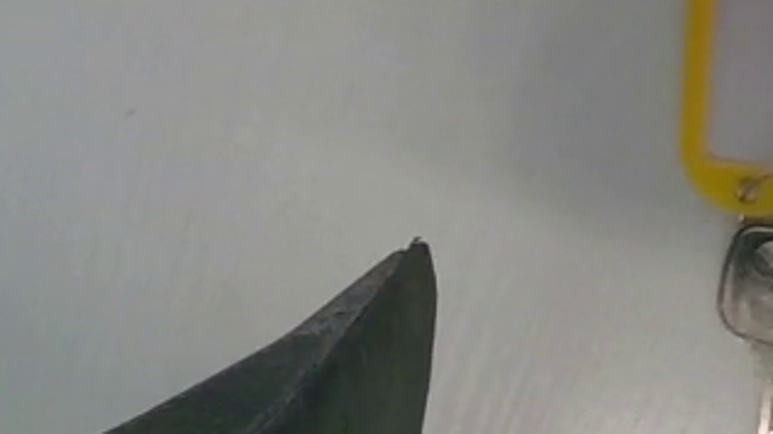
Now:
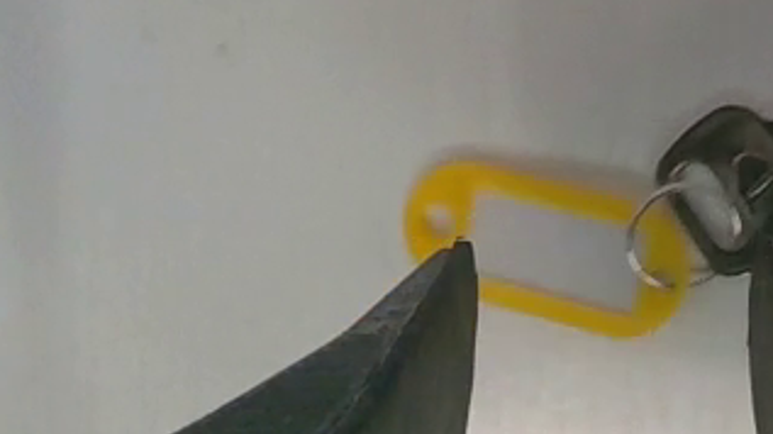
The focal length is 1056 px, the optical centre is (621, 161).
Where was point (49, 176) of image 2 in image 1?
out of view
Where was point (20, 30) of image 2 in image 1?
out of view
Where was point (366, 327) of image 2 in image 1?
on the gripper
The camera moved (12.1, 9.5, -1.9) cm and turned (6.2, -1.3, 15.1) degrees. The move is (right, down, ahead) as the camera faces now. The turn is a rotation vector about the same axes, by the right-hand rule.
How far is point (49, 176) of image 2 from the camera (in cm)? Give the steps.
Same point in image 1: out of view, so can't triangulate
Estimated depth ≈ 19.7 cm
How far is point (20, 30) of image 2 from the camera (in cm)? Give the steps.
Same point in image 1: out of view, so can't triangulate
Estimated depth ≈ 19.4 cm
